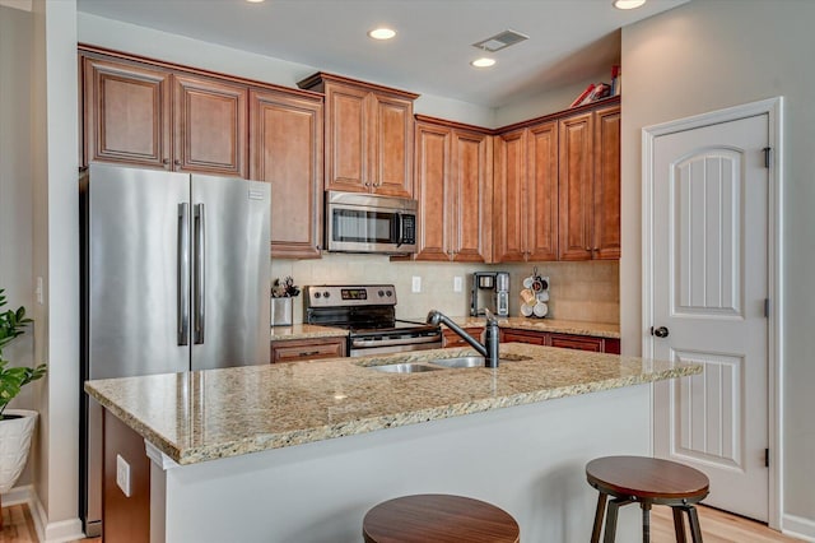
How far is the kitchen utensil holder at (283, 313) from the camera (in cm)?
398.0
